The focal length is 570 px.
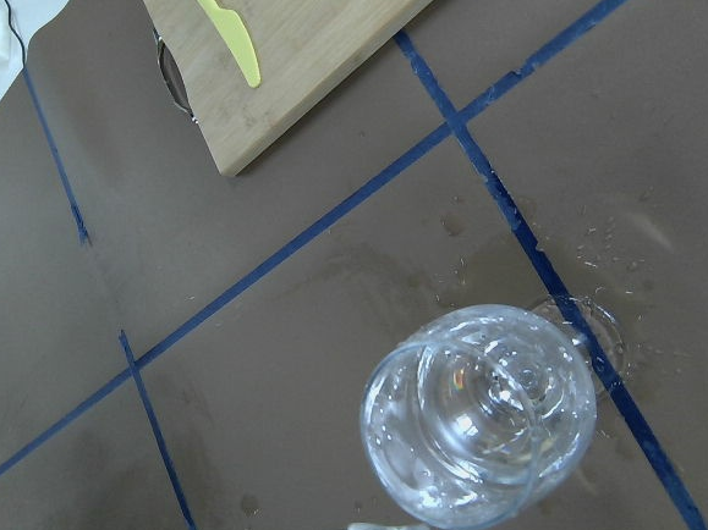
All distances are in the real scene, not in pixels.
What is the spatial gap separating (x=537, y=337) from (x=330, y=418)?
0.881 feet

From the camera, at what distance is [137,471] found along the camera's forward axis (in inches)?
22.47

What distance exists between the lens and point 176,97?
1.749 ft

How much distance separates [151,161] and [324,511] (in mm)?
362

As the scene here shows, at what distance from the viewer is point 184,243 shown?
1.744 feet

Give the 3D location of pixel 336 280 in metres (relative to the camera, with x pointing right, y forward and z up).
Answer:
(-0.013, 0.443, -0.012)

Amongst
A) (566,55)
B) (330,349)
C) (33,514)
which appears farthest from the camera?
(33,514)

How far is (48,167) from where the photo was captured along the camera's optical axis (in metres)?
0.647

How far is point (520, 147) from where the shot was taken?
36.7cm

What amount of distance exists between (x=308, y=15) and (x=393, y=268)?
8.10 inches

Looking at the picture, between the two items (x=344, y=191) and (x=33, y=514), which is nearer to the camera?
(x=344, y=191)

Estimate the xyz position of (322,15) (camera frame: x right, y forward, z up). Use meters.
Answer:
(-0.024, 0.427, 0.190)

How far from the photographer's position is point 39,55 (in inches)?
25.67

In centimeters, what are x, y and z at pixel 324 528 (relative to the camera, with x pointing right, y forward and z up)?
(-2.3, 45.2, -21.0)

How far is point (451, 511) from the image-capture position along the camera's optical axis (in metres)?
0.189

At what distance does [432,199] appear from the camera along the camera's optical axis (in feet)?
1.312

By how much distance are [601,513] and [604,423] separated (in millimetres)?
55

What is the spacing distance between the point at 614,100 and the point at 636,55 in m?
0.027

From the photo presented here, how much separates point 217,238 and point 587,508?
14.03 inches

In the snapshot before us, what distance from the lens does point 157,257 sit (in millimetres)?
551

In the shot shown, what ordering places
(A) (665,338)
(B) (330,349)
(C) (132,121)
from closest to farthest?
(A) (665,338) → (B) (330,349) → (C) (132,121)

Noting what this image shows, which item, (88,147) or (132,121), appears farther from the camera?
(88,147)

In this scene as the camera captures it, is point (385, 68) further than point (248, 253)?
No
